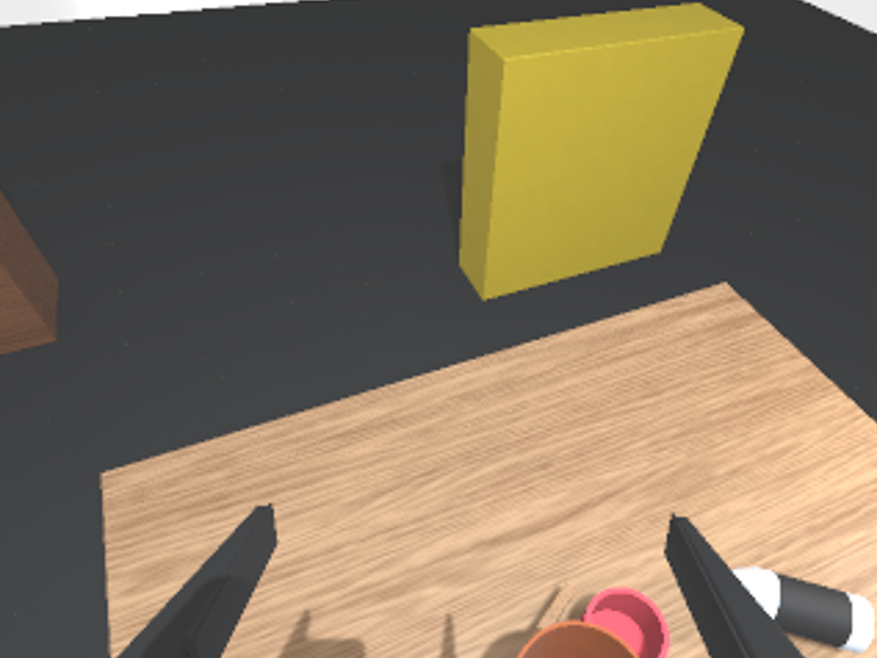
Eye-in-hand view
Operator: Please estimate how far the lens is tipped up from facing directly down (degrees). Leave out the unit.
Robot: 44
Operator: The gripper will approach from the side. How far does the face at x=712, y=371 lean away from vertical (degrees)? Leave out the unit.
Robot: 90
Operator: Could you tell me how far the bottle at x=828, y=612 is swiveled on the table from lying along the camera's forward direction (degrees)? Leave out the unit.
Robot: 72
